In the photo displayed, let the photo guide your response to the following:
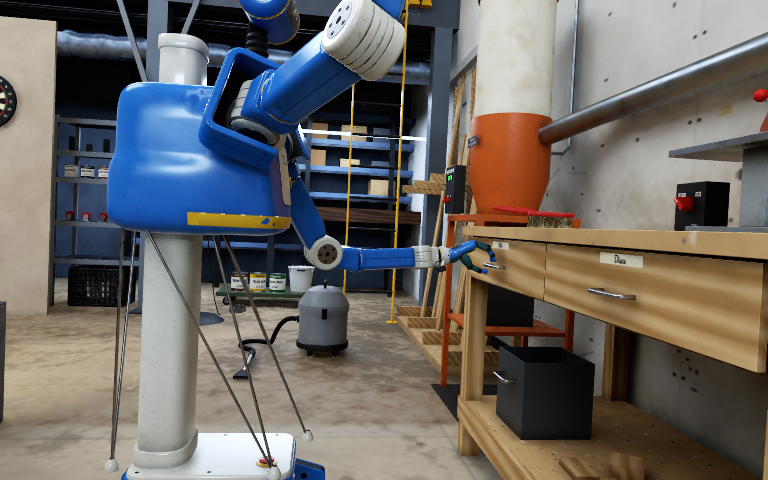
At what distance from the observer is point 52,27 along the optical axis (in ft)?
14.737

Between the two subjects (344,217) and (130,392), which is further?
(344,217)

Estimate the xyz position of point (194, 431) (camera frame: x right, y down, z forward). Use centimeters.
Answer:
(-45.2, 45.6, 129.3)

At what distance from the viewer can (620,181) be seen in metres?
2.347

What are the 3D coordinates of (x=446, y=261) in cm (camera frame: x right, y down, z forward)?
(19.6, 6.7, 169.8)

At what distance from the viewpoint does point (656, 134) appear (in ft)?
6.931

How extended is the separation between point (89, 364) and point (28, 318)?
5.632 feet

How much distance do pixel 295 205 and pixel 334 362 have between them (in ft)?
7.088

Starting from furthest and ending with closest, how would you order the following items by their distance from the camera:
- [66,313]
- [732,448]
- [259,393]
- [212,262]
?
[212,262]
[66,313]
[259,393]
[732,448]

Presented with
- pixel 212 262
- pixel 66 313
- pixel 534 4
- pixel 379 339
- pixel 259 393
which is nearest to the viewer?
pixel 534 4

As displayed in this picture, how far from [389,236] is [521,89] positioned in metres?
4.727

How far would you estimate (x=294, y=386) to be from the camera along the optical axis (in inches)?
114.99

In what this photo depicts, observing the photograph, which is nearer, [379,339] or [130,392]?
[130,392]

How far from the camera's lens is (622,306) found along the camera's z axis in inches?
41.62

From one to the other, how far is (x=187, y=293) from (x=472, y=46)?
4.137 m

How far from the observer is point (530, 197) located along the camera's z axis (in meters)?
2.614

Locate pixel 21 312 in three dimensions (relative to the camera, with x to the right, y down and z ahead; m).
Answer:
(-3.027, 0.605, 4.530)

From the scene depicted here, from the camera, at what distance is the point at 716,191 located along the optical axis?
48.09 inches

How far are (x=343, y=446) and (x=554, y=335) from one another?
1.108 metres

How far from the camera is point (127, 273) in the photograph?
17.156 feet

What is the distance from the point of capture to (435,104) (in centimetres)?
518.1

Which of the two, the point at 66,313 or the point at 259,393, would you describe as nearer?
the point at 259,393

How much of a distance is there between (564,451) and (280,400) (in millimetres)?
1480
